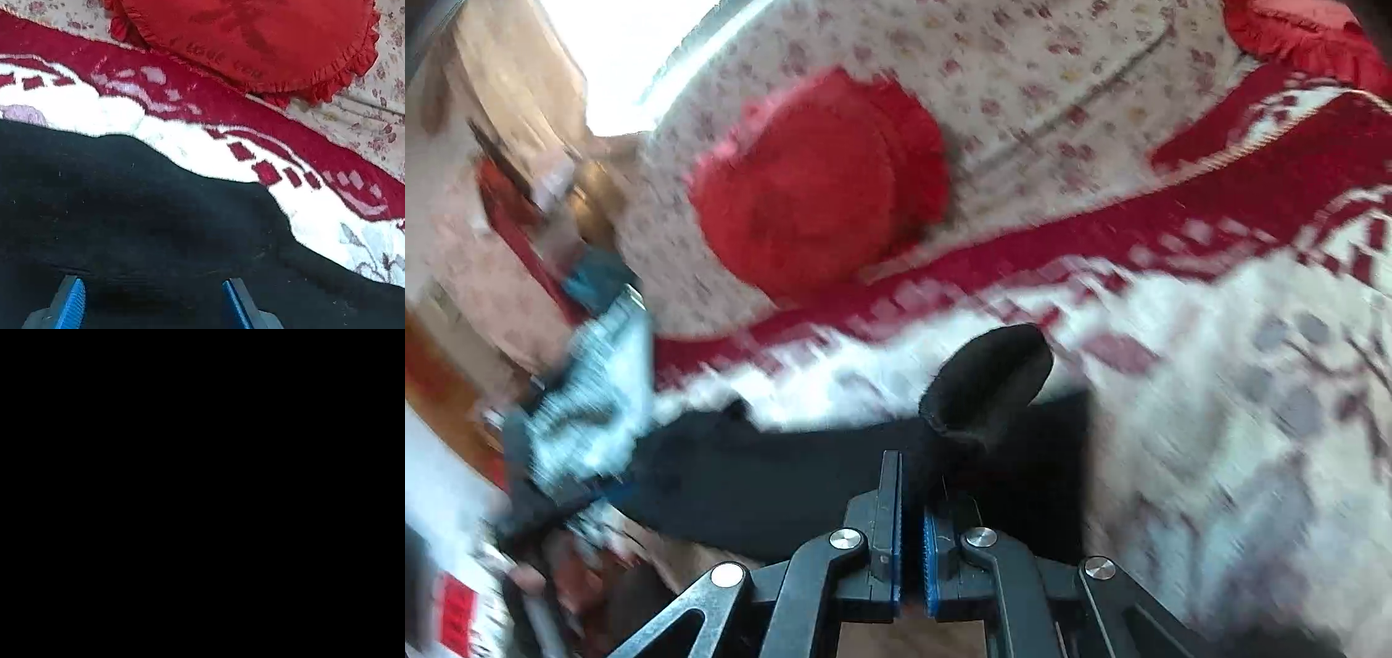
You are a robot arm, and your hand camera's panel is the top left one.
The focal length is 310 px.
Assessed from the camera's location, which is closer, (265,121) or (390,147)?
(265,121)

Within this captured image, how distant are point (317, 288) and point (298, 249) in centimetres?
3.1

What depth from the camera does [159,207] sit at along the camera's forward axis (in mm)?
175

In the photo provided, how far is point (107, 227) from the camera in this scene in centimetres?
15.8

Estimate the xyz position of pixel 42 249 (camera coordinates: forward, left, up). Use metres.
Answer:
(0.138, 0.080, -0.041)

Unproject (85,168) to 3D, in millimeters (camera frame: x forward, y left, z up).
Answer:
(166, 65, -2)

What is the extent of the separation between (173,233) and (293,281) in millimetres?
86

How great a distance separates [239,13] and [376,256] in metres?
0.326

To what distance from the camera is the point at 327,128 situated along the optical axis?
1.771 ft

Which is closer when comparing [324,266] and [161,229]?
[161,229]

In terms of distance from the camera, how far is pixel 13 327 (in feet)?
0.345

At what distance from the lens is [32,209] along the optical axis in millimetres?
146

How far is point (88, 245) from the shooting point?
0.149 meters

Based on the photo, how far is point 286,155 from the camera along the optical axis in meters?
0.317

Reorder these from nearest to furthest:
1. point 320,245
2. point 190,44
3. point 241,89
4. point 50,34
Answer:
point 320,245
point 50,34
point 190,44
point 241,89

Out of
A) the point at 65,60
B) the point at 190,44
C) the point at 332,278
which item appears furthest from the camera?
the point at 190,44

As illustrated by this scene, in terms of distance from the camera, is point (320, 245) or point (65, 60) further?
point (65, 60)

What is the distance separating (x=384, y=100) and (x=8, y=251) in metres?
0.640

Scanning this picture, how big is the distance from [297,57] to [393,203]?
239mm

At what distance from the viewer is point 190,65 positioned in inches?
16.80

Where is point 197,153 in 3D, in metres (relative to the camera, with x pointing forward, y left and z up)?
(0.258, 0.004, 0.010)

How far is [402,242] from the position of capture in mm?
320

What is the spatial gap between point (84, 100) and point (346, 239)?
0.893 ft
